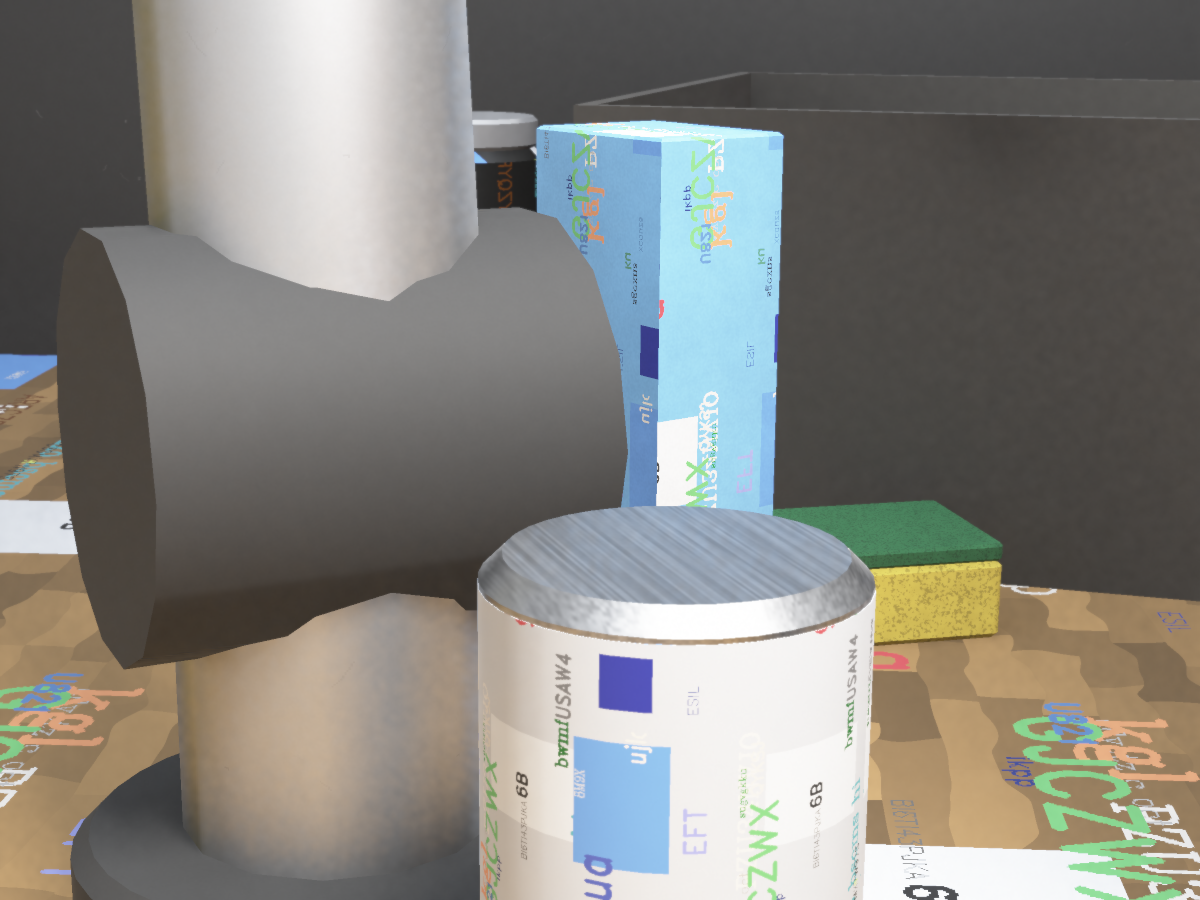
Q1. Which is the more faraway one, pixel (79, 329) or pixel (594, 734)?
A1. pixel (79, 329)

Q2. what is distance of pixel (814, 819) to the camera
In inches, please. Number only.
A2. 12.1

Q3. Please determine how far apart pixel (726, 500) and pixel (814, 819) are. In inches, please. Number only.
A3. 7.5

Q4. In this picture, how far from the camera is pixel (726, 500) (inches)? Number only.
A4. 19.3

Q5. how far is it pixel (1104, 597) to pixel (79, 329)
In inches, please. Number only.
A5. 16.7

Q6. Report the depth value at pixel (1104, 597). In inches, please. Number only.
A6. 27.6

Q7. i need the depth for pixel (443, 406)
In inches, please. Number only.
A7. 14.8

